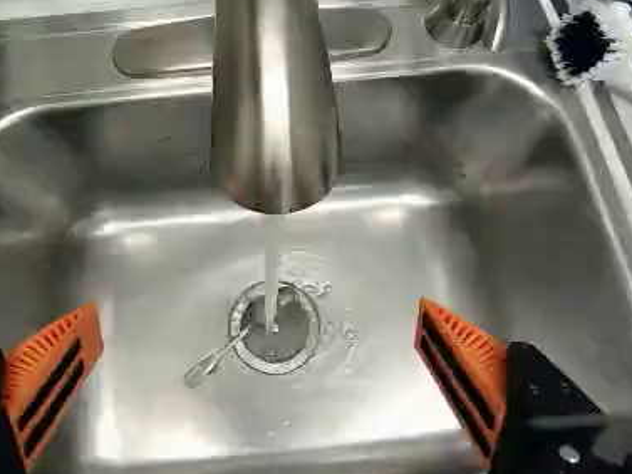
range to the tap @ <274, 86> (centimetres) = 13.2
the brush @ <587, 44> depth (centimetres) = 36.0
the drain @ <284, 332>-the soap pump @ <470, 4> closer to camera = soap pump
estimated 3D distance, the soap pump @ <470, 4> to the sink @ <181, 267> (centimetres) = 41.9
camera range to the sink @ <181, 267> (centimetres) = 50.6
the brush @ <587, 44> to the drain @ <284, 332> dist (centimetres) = 41.9
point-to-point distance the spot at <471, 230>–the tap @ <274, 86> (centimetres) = 44.2
